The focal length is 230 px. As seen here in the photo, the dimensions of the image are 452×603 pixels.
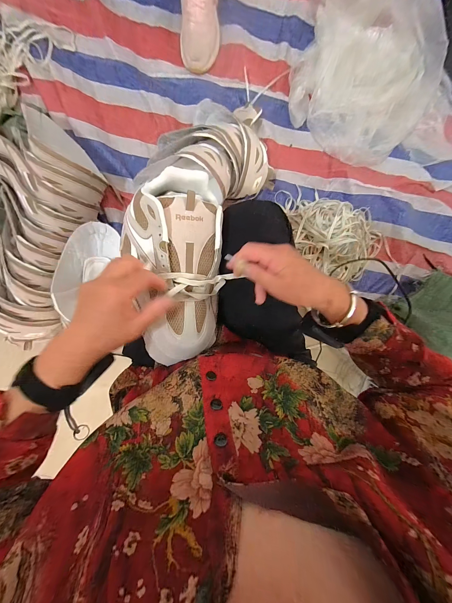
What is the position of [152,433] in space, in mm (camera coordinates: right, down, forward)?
(-74, 132, 229)

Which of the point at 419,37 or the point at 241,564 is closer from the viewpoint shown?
the point at 241,564

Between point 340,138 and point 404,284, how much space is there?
47.8cm

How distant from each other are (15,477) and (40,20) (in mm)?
1003

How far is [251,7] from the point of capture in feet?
2.069

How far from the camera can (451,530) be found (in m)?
0.148

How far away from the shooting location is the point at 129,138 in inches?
25.66

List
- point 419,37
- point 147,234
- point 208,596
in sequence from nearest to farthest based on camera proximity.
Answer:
point 208,596 < point 147,234 < point 419,37

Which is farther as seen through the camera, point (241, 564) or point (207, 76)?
point (207, 76)

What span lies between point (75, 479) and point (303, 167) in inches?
33.25

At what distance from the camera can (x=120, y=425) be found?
0.764ft

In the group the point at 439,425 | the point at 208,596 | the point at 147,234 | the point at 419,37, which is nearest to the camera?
the point at 208,596

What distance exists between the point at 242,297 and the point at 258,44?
0.734 metres

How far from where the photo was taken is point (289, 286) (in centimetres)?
27.5

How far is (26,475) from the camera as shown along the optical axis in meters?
0.251

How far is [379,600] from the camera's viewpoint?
120mm

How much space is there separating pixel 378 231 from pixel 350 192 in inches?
6.26

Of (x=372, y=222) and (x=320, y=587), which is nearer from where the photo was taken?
(x=320, y=587)

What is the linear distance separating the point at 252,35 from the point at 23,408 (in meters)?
0.970

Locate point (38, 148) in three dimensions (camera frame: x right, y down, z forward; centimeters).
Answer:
(-39.9, -32.4, 48.6)

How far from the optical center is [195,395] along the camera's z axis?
24.3 centimetres

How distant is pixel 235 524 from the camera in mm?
157

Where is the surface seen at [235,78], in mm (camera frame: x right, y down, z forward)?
(25, -624, 640)
